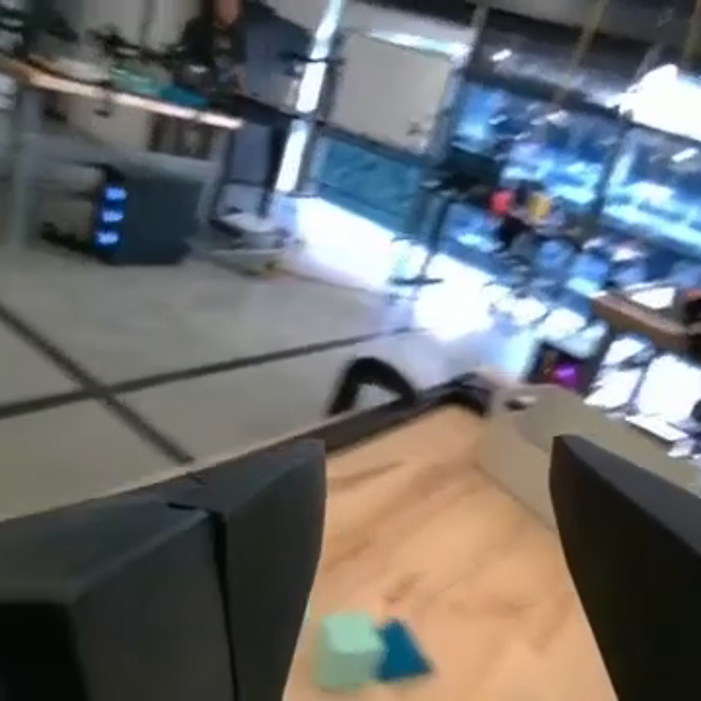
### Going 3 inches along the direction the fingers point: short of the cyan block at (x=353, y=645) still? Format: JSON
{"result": true}

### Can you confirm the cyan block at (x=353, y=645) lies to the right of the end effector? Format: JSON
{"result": false}

